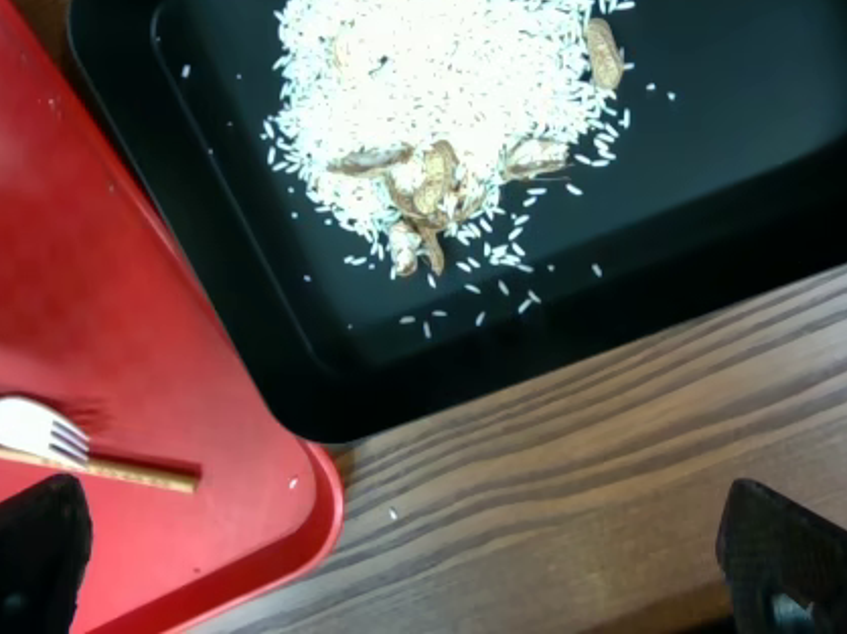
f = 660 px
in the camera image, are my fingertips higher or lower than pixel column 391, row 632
In the camera image, the fingertips appear higher than pixel column 391, row 632.
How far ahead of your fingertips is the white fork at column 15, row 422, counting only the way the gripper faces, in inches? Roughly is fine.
I'd say 7 inches.
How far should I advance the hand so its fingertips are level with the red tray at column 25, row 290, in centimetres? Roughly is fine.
Approximately 18 centimetres.
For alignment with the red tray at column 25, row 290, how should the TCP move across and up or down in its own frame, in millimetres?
Aligning the claw with the red tray at column 25, row 290 in the gripper's own frame takes 164 millimetres left and 55 millimetres down.
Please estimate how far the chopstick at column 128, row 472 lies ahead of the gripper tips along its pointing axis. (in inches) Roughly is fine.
Around 6 inches forward.
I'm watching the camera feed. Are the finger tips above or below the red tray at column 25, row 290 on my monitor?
In the image, the finger tips are below the red tray at column 25, row 290.
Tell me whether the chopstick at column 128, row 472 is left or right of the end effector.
The chopstick at column 128, row 472? left.
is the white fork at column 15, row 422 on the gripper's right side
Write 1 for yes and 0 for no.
0
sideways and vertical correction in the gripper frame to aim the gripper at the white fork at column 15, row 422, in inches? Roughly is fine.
You'd move 7 inches left and 5 inches down.
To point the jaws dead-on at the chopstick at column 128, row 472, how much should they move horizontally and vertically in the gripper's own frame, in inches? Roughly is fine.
It's 5 inches left and 6 inches down in the gripper's frame.
